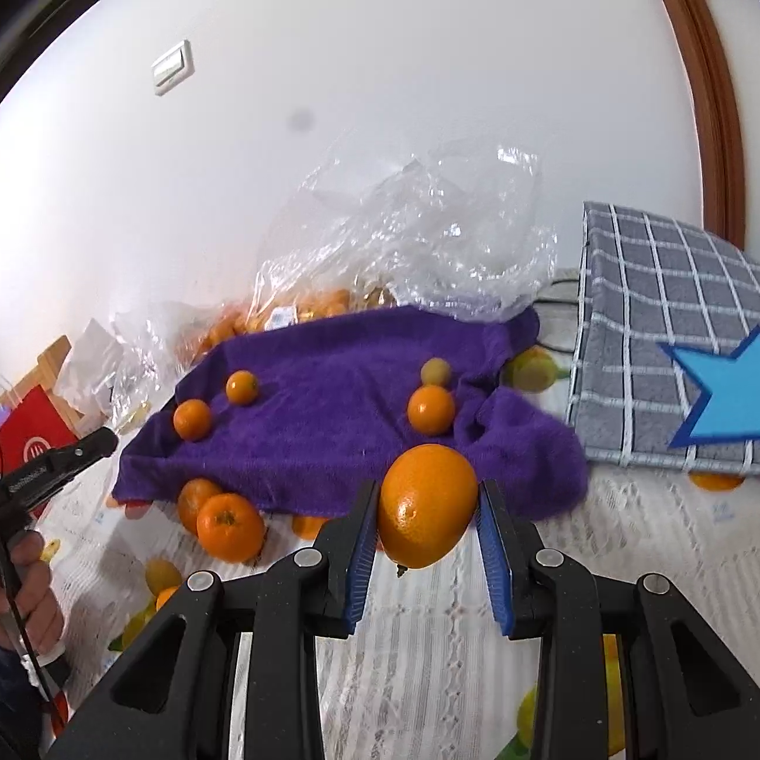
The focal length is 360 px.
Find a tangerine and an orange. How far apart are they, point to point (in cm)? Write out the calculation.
Tangerine: pixel (231, 529), depth ≈ 17.4 cm
Orange: pixel (429, 486), depth ≈ 10.6 cm
Gap across the image ≈ 12.3 cm
Depth gap = 17.4 − 10.6 = 6.8 cm
Total distance = √(gap across the image² + depth gap²) = √(12.3² + 6.8²) = 14.1 cm
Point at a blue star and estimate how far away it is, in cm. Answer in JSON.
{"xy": [728, 399], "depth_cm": 17.5}
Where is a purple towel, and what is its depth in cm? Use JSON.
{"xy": [325, 425], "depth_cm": 27.2}
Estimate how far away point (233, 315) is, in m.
0.49
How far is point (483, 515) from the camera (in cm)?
10.4
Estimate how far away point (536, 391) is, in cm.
26.4
